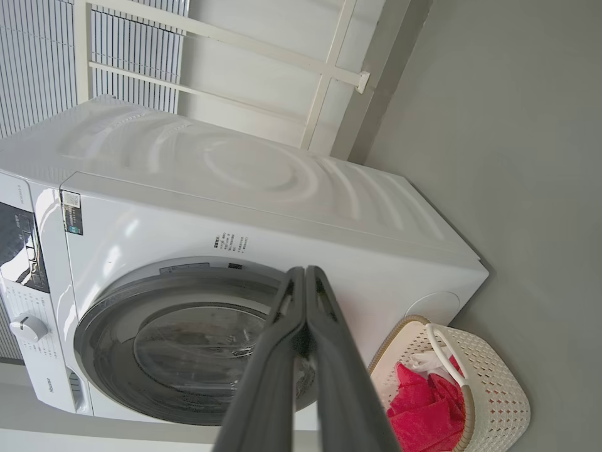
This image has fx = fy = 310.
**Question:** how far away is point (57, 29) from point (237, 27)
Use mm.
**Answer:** 638 millimetres

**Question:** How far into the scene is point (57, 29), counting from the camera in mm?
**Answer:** 1032 millimetres

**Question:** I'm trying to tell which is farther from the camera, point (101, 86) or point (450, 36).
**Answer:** Point (101, 86)

